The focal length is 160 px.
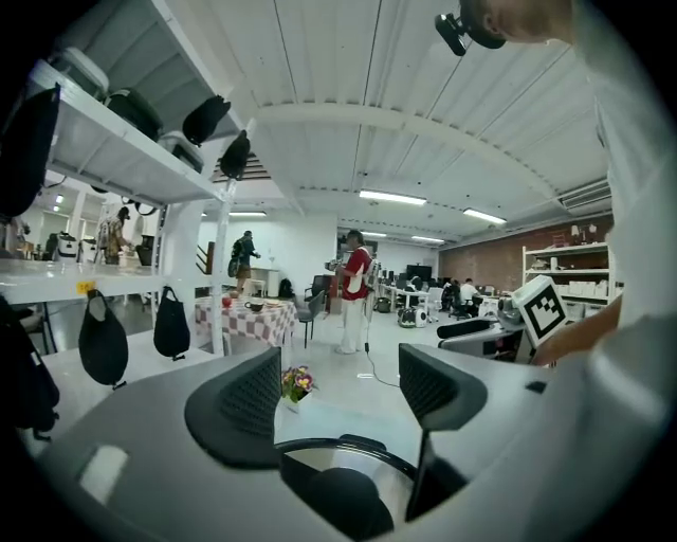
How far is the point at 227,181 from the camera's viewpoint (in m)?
0.691

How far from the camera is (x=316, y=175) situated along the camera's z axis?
2822 millimetres

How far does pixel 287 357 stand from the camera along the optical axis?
1.492m

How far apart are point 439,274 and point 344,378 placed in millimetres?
4932

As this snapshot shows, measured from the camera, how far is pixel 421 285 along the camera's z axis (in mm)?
4167

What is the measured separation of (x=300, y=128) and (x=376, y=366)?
3.200 m

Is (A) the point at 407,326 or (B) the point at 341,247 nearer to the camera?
(A) the point at 407,326

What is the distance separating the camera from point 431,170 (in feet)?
7.323

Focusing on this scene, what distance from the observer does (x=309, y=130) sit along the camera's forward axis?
1710 millimetres

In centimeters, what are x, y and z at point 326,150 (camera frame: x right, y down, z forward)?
(-22.2, -179.0, 211.5)

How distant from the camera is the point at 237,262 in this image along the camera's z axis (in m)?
3.105

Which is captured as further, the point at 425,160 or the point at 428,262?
the point at 428,262

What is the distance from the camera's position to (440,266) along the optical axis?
507.3 centimetres

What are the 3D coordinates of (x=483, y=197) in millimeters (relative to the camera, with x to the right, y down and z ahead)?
(2990, -1485, 2524)

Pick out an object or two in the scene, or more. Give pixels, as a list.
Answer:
- black lid knob (339, 506)

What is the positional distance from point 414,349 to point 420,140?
2.547 m

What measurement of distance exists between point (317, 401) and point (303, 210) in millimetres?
4320

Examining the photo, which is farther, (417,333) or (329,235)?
(329,235)
